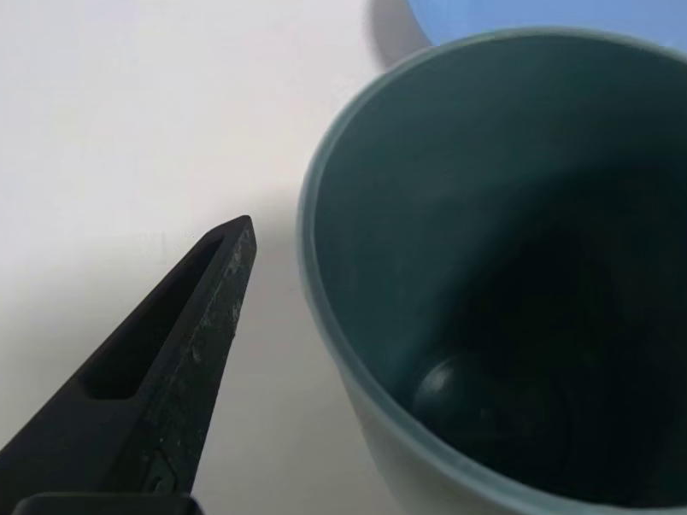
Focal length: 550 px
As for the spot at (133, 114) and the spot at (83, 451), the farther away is the spot at (133, 114).
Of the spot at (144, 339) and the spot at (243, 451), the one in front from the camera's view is the spot at (144, 339).
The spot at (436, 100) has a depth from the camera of 0.091 meters.
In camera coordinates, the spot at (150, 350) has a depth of 0.089 meters.
